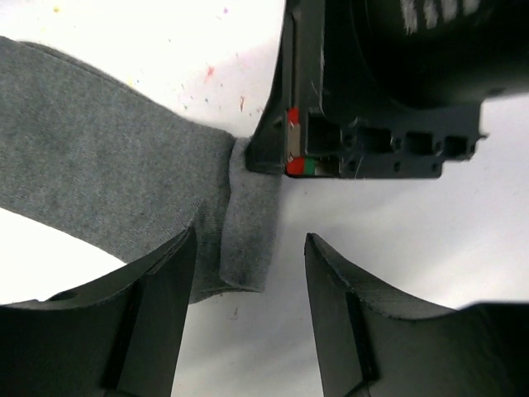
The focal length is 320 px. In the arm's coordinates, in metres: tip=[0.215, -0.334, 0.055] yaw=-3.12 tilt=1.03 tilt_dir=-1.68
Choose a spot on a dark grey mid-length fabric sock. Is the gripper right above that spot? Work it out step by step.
Dark grey mid-length fabric sock: at (103, 165)
Going straight down, the gripper lands at: (240, 239)
Offset right in the picture ≈ -0.077 m
Offset up in the picture ≈ 0.041 m
Picture right, in the arm's axes = (cos(yaw), sin(yaw)) = (cos(-3.12), sin(-3.12)) = (-1.000, -0.022)
Picture up, in the arm's axes = (-sin(yaw), cos(yaw)) = (0.022, -1.000)
Move = offset right · picture right + offset up · picture up = -0.077 · (-1.000, -0.022) + 0.041 · (0.022, -1.000) = (0.078, -0.039) m
New position = tip + move = (0.215, -0.334) + (0.078, -0.039) = (0.293, -0.373) m
Distance to move = √(0.078² + (-0.039)²) = 0.087 m
Lined up (within 0.02 m)? 0.087 ≥ 0.02, so no
